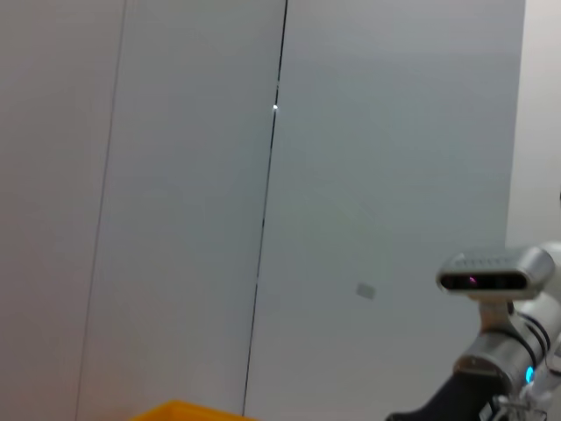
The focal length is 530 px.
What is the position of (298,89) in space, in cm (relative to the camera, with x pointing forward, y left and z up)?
(95.5, -4.3, 22.1)

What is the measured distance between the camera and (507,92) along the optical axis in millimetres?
832

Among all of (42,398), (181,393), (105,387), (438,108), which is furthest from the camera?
(438,108)

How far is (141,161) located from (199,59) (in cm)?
18.8

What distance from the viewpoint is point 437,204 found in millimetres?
853

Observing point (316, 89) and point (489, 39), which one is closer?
point (489, 39)

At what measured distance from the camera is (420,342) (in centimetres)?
84.9

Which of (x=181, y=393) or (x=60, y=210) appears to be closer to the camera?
(x=60, y=210)

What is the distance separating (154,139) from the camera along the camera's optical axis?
0.674 metres

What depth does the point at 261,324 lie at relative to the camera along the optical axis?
0.949 metres

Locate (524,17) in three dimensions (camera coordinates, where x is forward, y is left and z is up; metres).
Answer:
(0.826, -0.383, 0.300)

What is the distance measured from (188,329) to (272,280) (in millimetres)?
215

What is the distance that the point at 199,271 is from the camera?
2.586 feet

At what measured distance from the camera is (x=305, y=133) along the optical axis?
945 millimetres

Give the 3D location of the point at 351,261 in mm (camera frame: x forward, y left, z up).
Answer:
(897, -128, -83)

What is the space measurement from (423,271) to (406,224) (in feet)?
0.263

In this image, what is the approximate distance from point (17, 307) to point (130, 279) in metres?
0.155

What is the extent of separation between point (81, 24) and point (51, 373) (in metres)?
0.362

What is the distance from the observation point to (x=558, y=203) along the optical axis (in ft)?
7.315

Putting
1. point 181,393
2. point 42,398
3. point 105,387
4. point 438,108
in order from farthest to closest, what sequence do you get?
1. point 438,108
2. point 181,393
3. point 105,387
4. point 42,398

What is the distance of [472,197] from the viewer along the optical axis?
83.6 cm

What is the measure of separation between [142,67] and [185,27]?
108 mm

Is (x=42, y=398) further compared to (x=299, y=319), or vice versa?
(x=299, y=319)
